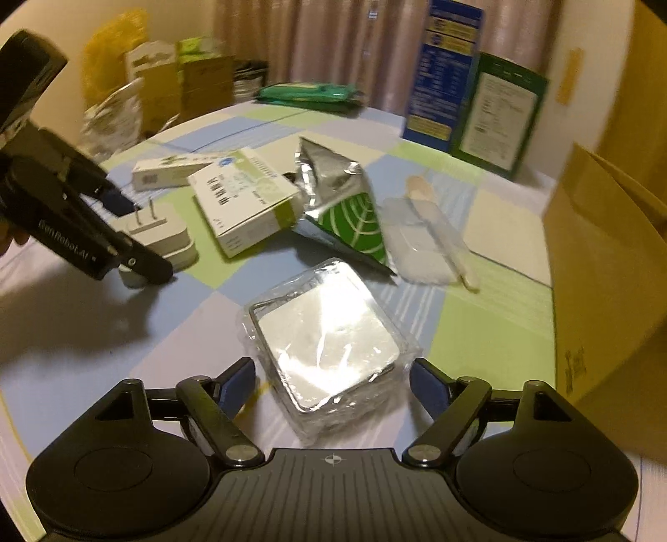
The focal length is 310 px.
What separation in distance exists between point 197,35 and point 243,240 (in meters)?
2.03

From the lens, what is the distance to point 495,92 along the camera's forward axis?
14.69 inches

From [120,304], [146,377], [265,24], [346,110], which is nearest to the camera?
[146,377]

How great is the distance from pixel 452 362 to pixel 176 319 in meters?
0.18

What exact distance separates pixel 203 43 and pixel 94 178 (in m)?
1.36

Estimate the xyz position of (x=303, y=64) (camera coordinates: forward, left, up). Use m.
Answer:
(1.320, 0.147, 1.161)

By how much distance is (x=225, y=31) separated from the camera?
1327mm

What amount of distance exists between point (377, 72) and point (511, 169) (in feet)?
3.68

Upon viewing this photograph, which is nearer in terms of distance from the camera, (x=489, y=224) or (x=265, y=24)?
(x=489, y=224)

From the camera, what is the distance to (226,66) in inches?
41.70

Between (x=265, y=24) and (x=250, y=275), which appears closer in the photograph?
(x=250, y=275)

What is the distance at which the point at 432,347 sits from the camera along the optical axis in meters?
0.20

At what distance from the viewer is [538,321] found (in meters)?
0.23

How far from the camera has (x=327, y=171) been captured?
28.1 centimetres

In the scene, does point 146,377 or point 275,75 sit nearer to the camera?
point 146,377

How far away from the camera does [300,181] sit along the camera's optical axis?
296mm

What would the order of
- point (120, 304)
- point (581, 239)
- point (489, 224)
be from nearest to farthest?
point (120, 304)
point (581, 239)
point (489, 224)

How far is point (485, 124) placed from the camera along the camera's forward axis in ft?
1.36

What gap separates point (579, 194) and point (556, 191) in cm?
9.9

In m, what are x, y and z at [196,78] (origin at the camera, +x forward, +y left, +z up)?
(0.927, 0.521, 0.811)

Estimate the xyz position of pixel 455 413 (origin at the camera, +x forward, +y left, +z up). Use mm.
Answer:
(73, -33, -33)

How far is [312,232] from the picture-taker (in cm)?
22.1

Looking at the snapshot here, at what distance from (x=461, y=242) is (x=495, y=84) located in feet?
1.02
